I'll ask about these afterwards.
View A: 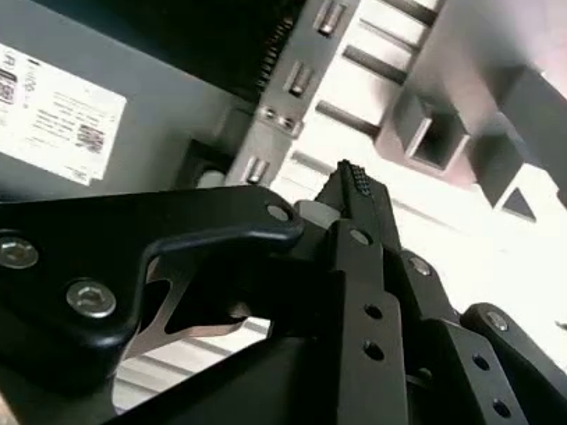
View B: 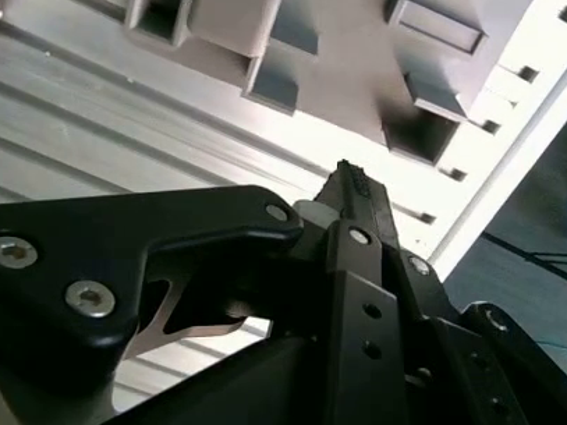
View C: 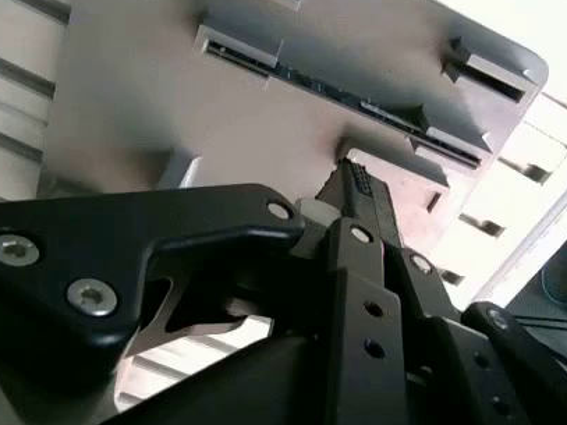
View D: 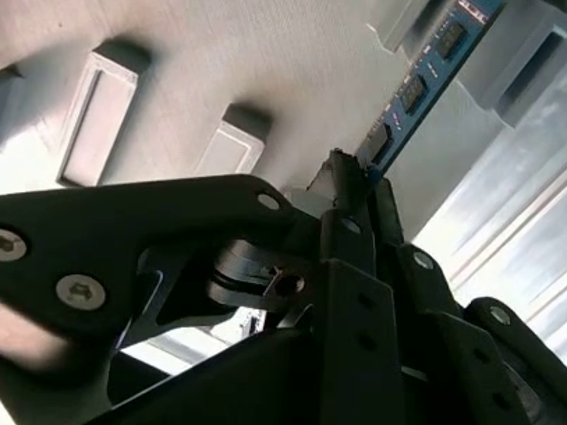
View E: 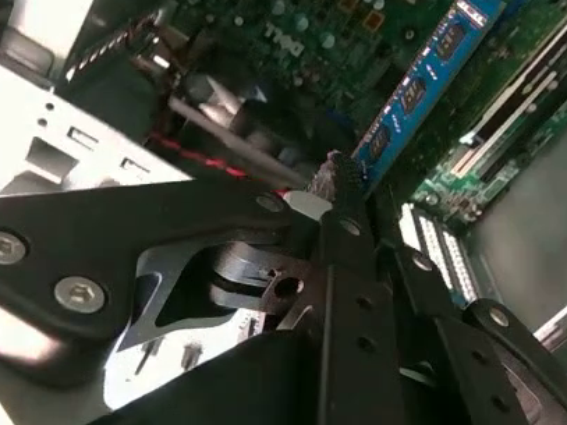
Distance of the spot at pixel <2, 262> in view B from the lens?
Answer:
approximately 0.076 m
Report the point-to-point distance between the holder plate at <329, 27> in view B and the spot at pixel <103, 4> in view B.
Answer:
approximately 0.136 m
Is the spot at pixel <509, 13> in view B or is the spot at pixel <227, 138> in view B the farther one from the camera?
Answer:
the spot at pixel <227, 138> in view B
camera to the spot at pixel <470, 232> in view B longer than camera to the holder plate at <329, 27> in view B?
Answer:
yes
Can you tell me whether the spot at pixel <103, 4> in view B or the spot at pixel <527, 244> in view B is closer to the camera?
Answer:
the spot at pixel <103, 4> in view B
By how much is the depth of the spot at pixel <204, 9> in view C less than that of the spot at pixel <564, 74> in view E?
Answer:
0.082 m
